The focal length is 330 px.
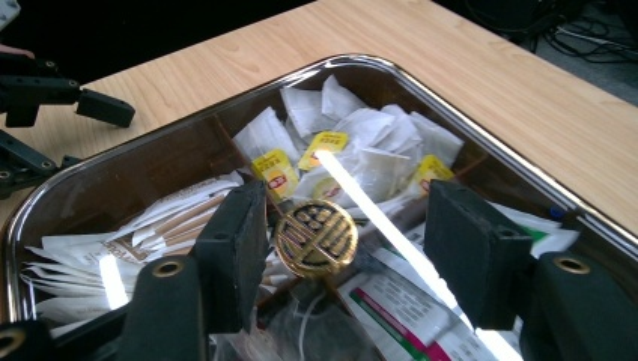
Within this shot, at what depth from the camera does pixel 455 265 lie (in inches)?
3.35

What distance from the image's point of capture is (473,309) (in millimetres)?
78

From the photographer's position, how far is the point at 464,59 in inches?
13.20

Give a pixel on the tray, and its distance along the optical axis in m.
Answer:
[465,128], 0.197 m

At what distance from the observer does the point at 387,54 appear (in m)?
0.345

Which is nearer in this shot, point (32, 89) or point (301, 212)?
point (301, 212)

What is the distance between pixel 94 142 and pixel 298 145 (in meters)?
0.198

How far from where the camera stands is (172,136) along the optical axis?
205 millimetres

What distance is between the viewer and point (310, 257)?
12.4 centimetres

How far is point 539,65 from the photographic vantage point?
1.069 feet

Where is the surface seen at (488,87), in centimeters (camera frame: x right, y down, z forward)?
(16.2, -8.9, 30.9)

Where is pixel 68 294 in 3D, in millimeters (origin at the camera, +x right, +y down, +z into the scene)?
(-117, 53, 152)

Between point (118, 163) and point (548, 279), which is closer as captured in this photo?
point (548, 279)

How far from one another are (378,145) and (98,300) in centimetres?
16.6

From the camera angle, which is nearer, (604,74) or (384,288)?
(384,288)

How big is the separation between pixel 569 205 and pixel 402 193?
0.082 meters

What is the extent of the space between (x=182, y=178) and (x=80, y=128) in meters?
0.148

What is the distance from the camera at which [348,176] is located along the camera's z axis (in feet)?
0.618
